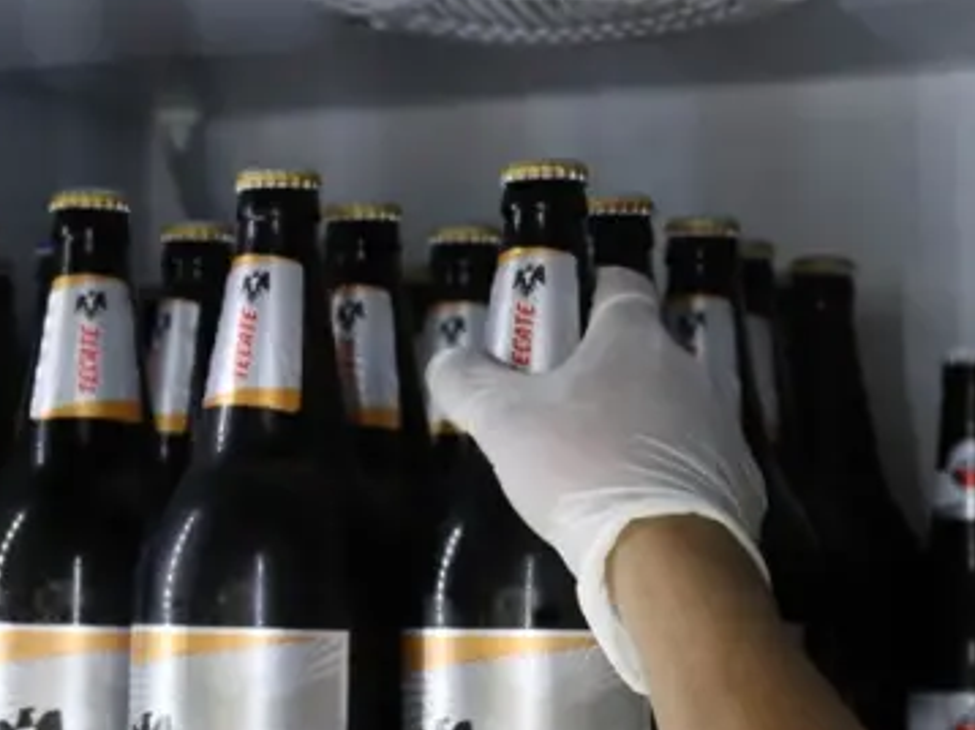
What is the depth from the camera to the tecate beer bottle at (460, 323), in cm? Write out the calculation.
Opposite edges: (468, 224), (433, 474)
Physical span across the line of sight ≈ 14.6 cm
Span in pixels = √((468 − 433)² + (474 − 224)²) = 252 px
Focal length ≈ 2090 px
Distance = focal length × physical span ÷ span in pixels = 2090 × 14.6 ÷ 252 = 121.1 cm
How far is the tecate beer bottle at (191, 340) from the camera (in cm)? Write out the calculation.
Opposite edges: (200, 221), (163, 490)
Physical span across the line of sight ≈ 15.6 cm
Span in pixels = √((200 − 163)² + (490 − 221)²) = 272 px
Distance = focal length × physical span ÷ span in pixels = 2090 × 15.6 ÷ 272 = 119.9 cm
